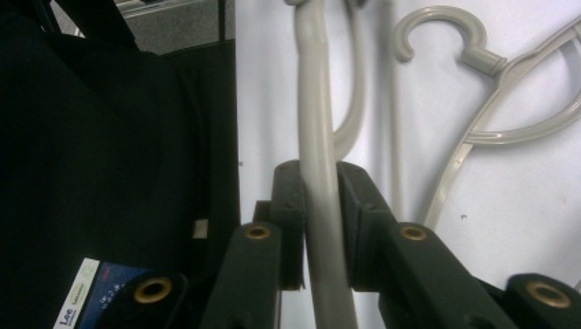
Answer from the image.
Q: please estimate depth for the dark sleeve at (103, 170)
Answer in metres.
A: The depth is 0.244 metres.
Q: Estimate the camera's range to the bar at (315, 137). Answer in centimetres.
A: Approximately 9.8 centimetres.
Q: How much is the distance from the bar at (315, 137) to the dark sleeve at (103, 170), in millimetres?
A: roughly 218 millimetres
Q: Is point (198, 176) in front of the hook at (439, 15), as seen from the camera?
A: No
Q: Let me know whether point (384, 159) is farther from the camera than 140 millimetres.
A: Yes
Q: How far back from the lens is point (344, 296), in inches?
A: It's 3.3 inches away.
